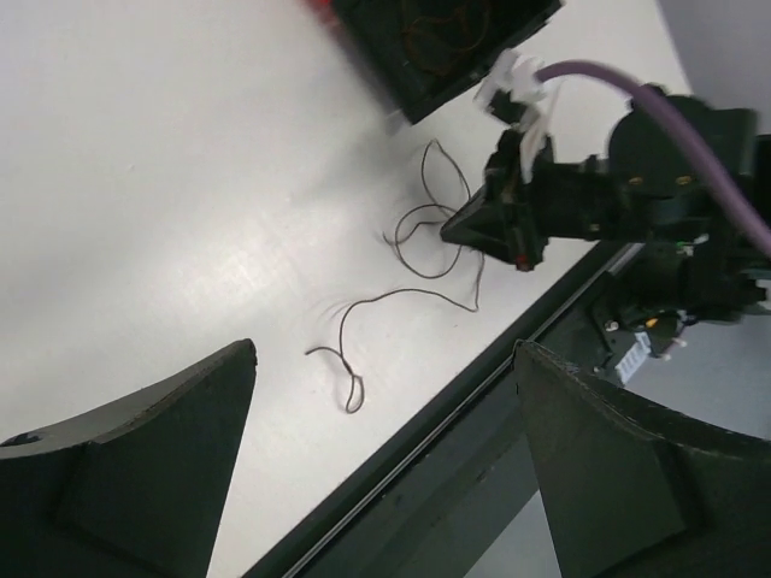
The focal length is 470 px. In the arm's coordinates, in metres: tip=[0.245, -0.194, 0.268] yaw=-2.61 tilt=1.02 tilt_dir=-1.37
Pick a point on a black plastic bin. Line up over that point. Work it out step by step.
Black plastic bin: at (429, 48)
Going straight down, the gripper lands at: (236, 332)
Offset right in the image: about 0.172 m
Offset up in the image: about 0.271 m
Image right, in the arm's axes = (cos(yaw), sin(yaw)) = (cos(-2.61), sin(-2.61)) = (-0.862, -0.507)
Image up, in the arm's axes = (-sin(yaw), cos(yaw)) = (0.507, -0.862)
Move = offset right * image right + offset up * image up = 0.172 * (-0.862, -0.507) + 0.271 * (0.507, -0.862) = (-0.011, -0.321) m
New position = tip + move = (0.245, -0.194) + (-0.011, -0.321) = (0.234, -0.515) m
Length of the move = sqrt((-0.011)^2 + (-0.321)^2) = 0.321 m
Lined up already (within 0.02 m)? 0.321 >= 0.02, so no
